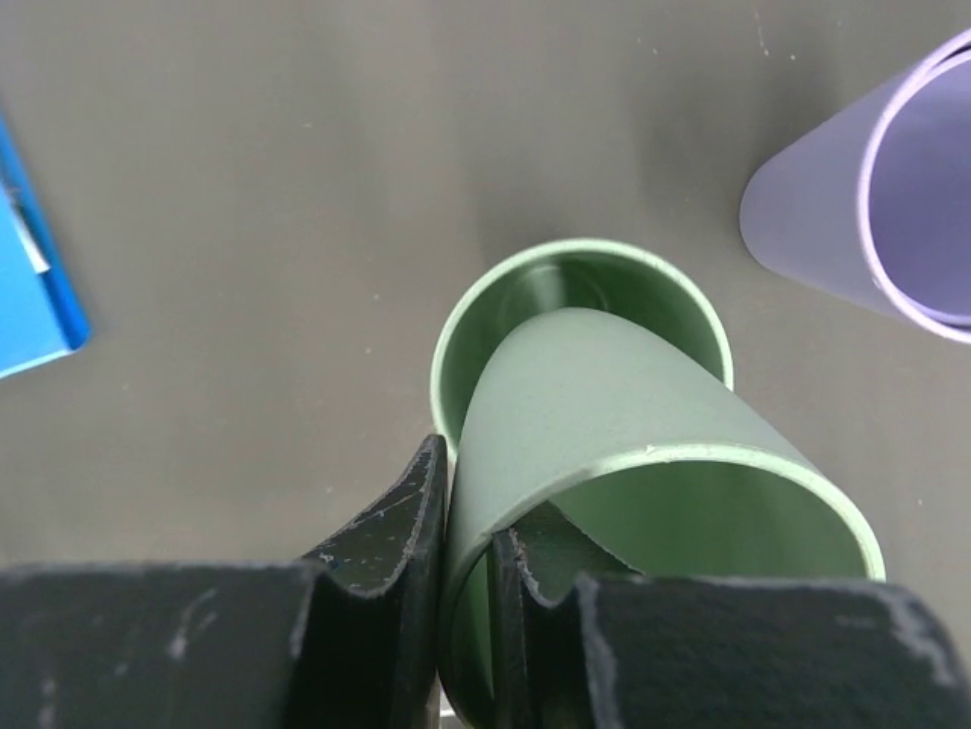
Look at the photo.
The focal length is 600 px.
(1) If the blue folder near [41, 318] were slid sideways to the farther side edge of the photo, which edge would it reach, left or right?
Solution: right
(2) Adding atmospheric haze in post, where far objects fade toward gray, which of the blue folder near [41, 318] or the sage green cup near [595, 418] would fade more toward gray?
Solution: the blue folder
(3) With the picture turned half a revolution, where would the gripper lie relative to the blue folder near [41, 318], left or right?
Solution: left
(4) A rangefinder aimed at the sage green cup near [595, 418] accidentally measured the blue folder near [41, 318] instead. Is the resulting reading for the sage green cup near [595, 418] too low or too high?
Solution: too high
